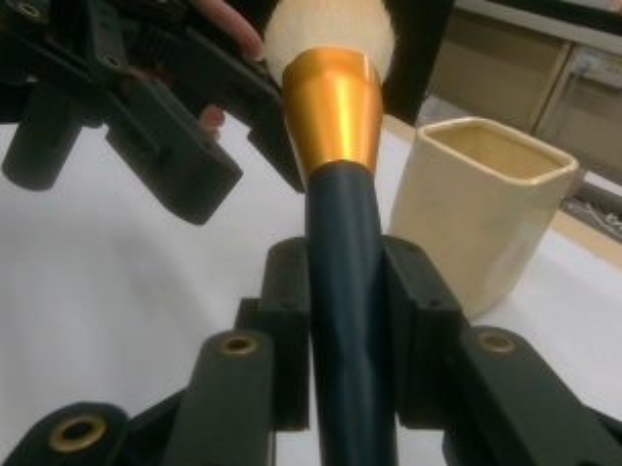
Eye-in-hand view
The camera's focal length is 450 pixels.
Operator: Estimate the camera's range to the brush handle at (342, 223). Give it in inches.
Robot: approx. 3.6 in
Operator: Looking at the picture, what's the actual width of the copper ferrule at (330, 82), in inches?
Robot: approx. 0.9 in
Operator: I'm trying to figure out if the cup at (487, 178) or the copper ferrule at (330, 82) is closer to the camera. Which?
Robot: the copper ferrule
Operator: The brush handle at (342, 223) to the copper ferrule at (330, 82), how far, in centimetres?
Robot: approx. 3.6 cm
